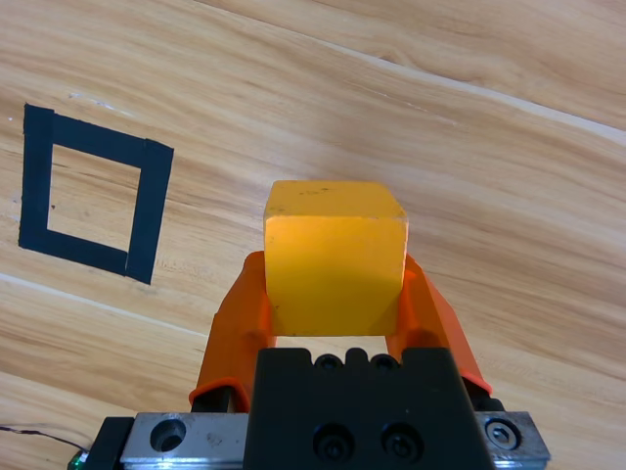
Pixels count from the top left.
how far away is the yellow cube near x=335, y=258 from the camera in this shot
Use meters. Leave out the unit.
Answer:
0.116
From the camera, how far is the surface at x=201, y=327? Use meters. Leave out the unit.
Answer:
0.290
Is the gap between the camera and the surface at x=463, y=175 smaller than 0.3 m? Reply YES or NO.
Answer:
YES
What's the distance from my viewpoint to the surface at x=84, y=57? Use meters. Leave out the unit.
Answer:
0.238
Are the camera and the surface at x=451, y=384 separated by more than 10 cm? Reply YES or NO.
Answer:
NO
